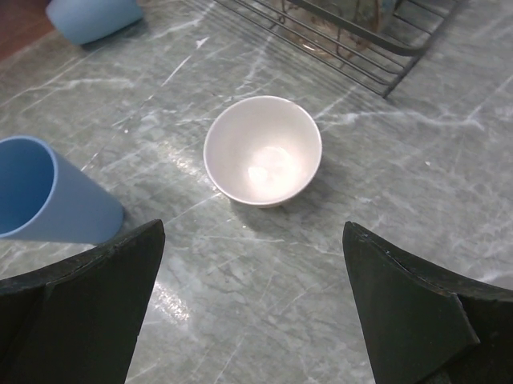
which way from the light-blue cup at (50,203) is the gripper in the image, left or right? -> Right.
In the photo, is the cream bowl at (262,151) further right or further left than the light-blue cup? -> Right.
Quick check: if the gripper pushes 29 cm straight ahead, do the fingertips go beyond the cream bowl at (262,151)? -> Yes.
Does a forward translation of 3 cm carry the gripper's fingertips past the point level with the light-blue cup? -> No.
